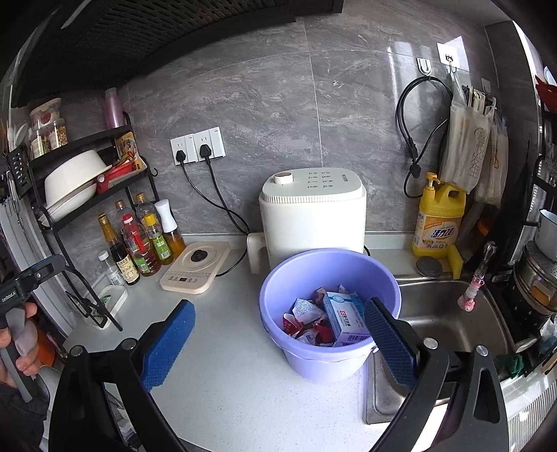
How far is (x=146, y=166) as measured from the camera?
0.580 metres

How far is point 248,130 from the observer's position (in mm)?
508

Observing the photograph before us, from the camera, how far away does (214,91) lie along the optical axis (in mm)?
457

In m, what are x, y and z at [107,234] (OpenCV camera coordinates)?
(-0.528, -0.013, 0.505)

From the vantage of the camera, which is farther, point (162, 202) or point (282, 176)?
point (162, 202)

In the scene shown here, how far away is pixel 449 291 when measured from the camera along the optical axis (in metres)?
0.441

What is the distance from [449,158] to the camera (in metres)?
0.371

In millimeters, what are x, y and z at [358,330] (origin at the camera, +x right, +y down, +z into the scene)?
(110, 126, 262)

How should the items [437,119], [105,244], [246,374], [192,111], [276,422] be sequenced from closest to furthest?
[276,422] < [246,374] < [437,119] < [192,111] < [105,244]

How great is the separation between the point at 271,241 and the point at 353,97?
398 mm

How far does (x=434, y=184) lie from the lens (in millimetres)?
433

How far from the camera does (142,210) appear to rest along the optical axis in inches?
24.24

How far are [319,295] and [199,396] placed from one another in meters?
0.300

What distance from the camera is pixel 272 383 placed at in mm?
315

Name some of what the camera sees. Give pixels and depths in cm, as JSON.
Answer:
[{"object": "purple bucket", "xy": [330, 312], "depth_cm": 31.1}]

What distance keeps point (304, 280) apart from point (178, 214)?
0.537 meters

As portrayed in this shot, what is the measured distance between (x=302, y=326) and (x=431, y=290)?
0.388 m

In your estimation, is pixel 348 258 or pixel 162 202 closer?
pixel 348 258
